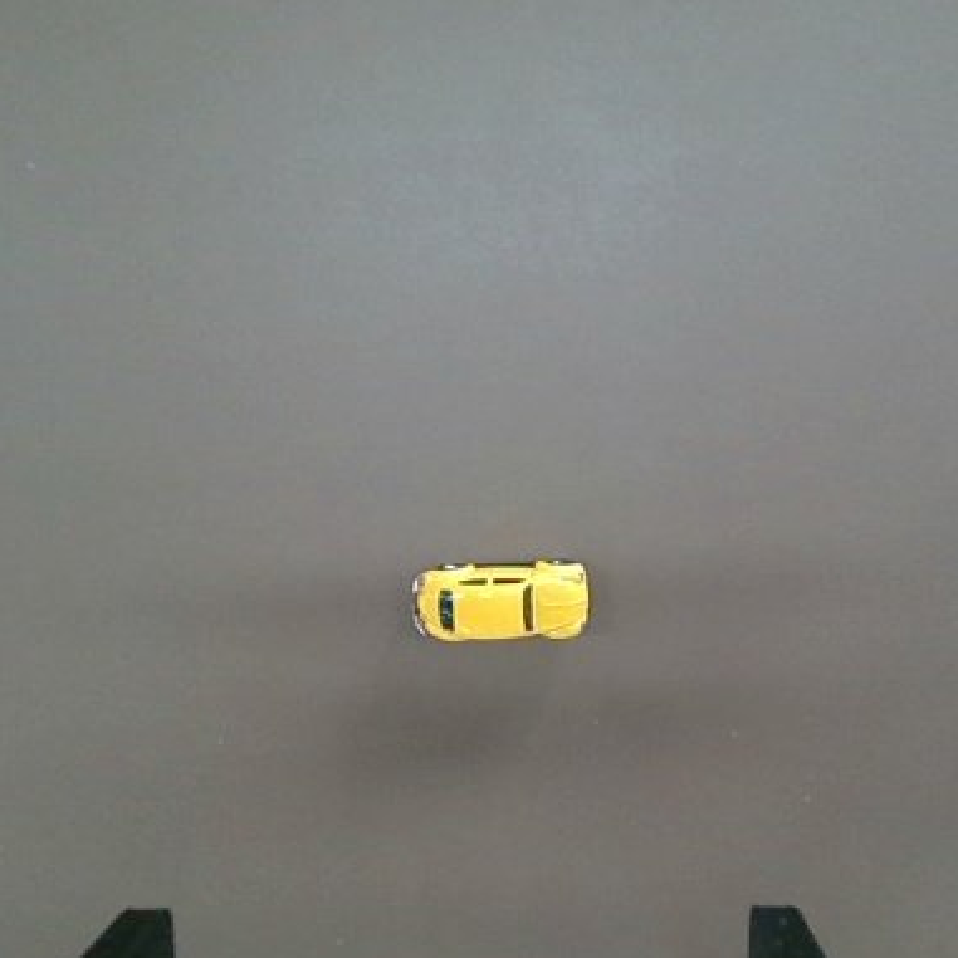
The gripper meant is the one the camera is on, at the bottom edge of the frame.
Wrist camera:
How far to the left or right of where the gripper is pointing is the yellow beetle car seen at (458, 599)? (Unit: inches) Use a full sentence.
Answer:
Taken left-right from the claw, the yellow beetle car seen at (458, 599) is located 1.2 inches left.
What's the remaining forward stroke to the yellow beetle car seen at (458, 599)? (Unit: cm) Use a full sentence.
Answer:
In the pointing direction, the distance still to close between the jaws and the yellow beetle car seen at (458, 599) is 42.8 centimetres.
